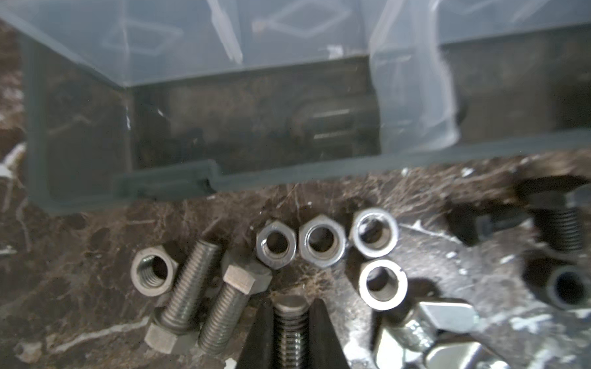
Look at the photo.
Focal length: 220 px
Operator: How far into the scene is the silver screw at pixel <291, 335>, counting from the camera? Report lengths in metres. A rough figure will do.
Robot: 0.07 m
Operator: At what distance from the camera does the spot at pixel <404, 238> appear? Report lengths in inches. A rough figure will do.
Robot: 5 in
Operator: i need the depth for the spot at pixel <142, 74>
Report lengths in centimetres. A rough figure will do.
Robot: 13 cm
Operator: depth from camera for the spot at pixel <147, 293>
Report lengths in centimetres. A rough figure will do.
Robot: 11 cm
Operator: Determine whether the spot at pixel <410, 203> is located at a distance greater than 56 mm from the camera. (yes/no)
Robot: yes
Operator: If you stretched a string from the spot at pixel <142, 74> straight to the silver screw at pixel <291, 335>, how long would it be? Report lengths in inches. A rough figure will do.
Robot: 6 in
